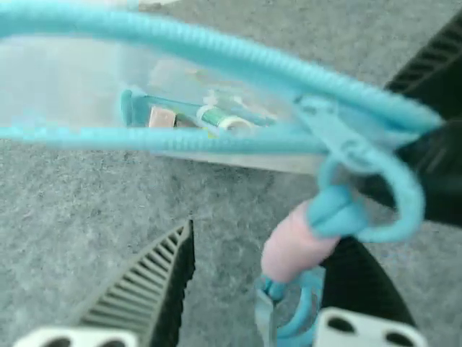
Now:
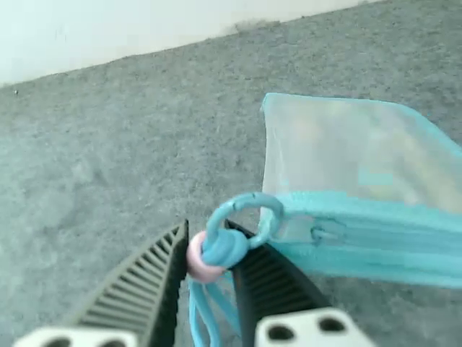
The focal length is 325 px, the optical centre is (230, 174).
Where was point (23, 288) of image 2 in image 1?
out of view
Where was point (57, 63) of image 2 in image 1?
out of view
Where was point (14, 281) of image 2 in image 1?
out of view
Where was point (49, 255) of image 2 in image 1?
out of view
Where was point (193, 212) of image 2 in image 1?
[81, 213]
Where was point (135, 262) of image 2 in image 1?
on the gripper
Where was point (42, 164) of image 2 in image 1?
out of view
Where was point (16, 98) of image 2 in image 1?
out of view
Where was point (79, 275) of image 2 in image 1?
out of view
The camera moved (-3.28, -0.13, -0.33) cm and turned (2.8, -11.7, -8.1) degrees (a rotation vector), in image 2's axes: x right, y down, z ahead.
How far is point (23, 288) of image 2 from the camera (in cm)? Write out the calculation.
In image 1: out of view, so can't triangulate
Depth ~ 23.4 cm
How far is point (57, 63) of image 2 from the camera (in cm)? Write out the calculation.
In image 1: out of view, so can't triangulate
Depth ~ 42.7 cm
